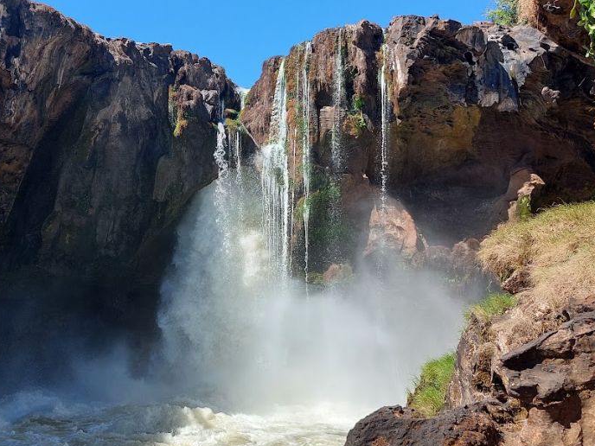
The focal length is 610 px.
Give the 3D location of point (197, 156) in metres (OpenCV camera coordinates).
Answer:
(-3.37, -2.26, 20.11)

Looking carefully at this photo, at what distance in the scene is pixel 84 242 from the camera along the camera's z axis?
18.7 metres

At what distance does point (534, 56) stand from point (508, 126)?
2.10 meters

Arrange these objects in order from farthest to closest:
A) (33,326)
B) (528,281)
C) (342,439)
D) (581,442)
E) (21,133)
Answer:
(33,326)
(21,133)
(342,439)
(528,281)
(581,442)

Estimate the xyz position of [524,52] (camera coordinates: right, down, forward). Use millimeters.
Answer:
(6486, -4923, 17937)

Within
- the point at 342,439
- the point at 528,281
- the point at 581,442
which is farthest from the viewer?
the point at 342,439

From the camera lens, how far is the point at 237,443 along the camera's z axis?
12661 millimetres

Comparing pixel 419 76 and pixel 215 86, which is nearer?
pixel 419 76

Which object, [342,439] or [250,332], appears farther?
[250,332]

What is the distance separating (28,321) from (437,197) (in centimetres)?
1354

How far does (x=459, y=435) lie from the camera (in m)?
4.73

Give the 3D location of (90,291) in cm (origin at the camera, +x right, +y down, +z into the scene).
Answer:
(-698, 231, 1996)

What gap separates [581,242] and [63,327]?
16141 mm

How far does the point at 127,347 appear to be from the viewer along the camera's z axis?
2057 centimetres

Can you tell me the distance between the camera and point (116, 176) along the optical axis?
18947 millimetres

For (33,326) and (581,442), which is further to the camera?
(33,326)

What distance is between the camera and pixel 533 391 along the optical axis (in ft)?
14.9

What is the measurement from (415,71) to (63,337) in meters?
13.9

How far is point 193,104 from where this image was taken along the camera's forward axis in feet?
66.1

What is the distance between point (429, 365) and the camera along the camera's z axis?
9.95m

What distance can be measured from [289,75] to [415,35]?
439 centimetres

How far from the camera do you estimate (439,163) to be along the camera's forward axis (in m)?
19.4

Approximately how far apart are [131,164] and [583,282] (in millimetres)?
14879
